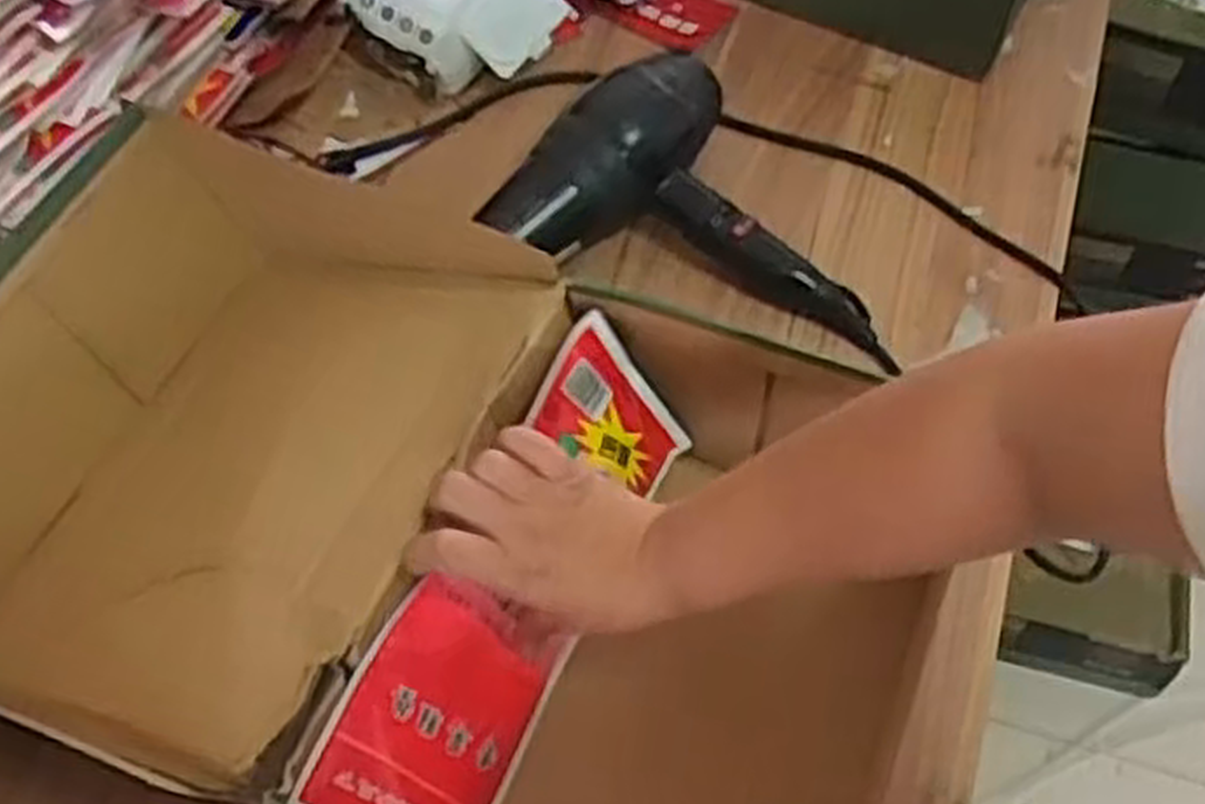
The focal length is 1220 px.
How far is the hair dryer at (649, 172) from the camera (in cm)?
82.6
